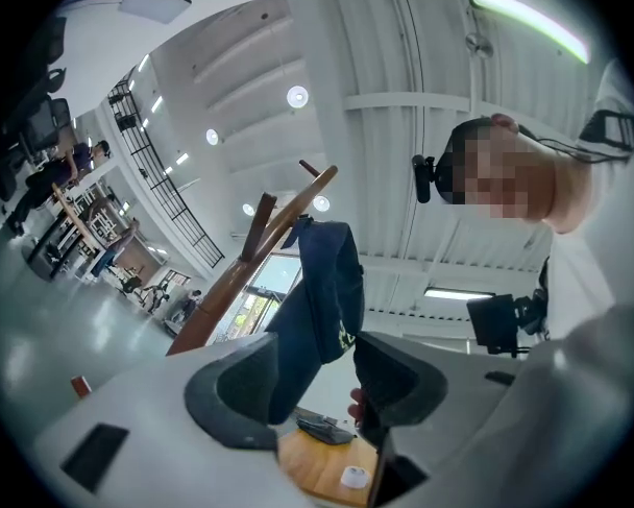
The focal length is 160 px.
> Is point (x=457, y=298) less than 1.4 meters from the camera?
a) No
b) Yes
a
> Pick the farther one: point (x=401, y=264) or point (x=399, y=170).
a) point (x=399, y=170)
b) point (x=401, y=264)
b
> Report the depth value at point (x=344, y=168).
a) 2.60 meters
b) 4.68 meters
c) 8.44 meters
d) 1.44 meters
d
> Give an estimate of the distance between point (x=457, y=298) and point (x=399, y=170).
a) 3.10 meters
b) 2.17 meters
b
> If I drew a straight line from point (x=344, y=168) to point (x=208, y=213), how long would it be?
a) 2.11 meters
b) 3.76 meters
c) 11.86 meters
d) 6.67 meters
d
